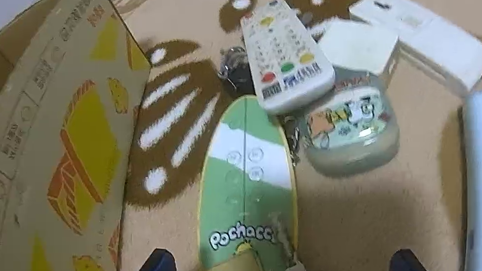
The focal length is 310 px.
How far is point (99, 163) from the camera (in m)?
0.165
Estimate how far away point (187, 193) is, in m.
0.174
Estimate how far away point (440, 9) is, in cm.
21.2
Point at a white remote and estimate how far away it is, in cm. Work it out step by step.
Pixel: (284, 55)
Edge pixels: (250, 71), (315, 41)
Size in pixels = √((315 − 250)² + (71 − 41)²) = 72 px
Physical size ≈ 4.1 cm
Depth = focal length × physical size / size in pixels = 310 × 4.1 / 72 = 17.7 cm
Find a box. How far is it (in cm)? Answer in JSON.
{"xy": [37, 164], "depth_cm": 11.3}
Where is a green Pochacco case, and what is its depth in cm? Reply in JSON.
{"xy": [247, 183], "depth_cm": 16.2}
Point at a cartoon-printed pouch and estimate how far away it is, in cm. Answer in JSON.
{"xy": [350, 124], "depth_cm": 14.7}
